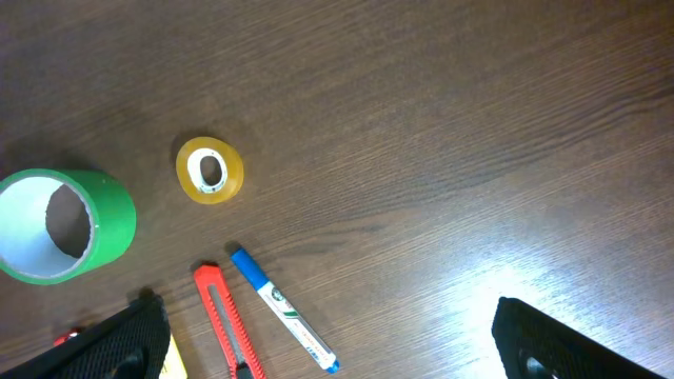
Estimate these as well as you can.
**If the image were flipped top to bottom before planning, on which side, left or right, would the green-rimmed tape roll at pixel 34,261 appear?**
left

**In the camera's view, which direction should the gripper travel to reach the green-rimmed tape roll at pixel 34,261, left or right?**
left

